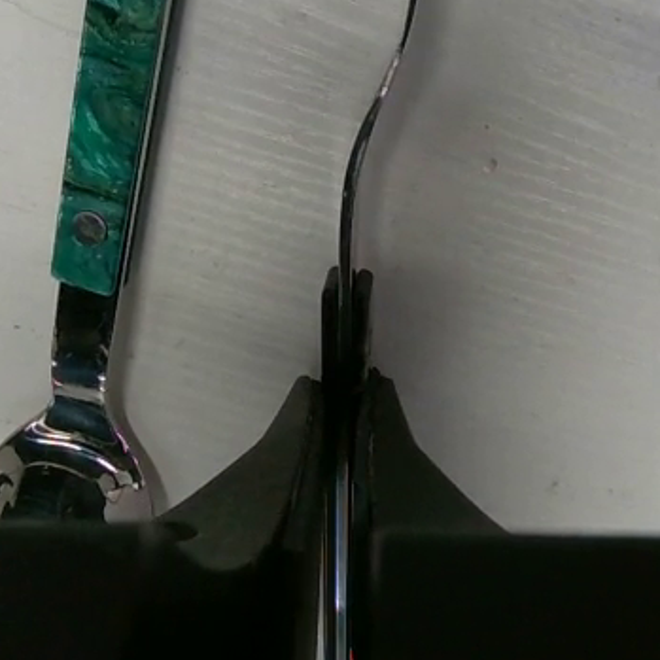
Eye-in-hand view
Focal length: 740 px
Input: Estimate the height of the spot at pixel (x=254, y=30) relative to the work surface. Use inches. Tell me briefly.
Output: It's 0.0 in up.
